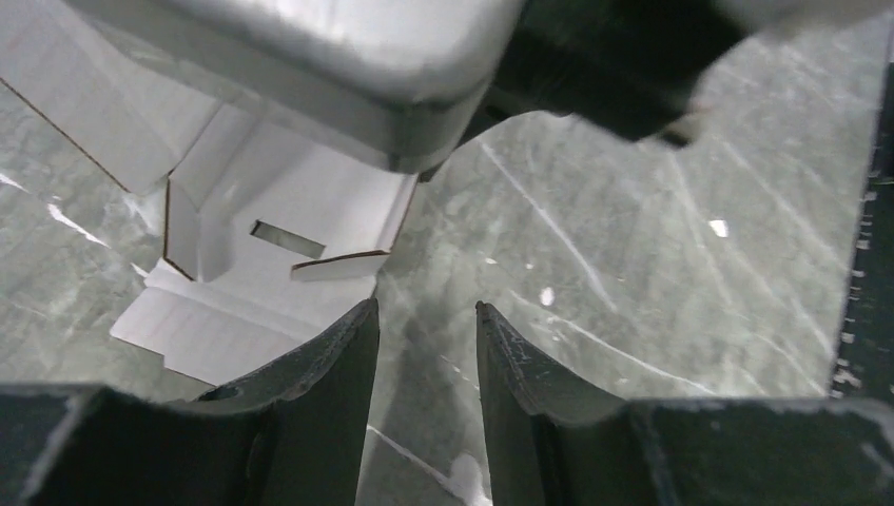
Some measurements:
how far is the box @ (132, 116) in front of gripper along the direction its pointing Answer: Something like 4.0 centimetres.
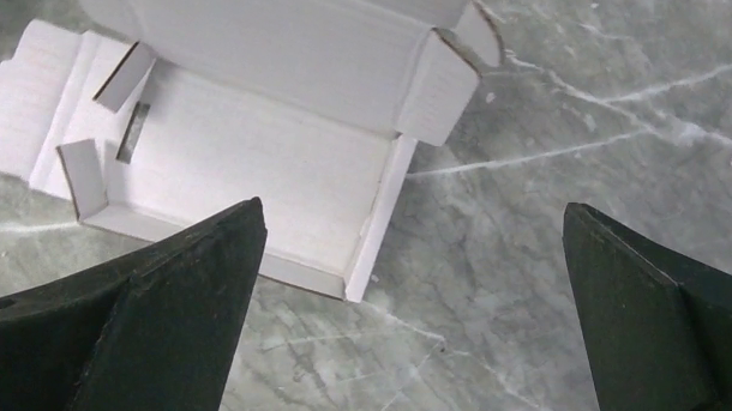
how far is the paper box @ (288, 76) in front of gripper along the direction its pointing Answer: Something like 8.4 centimetres.
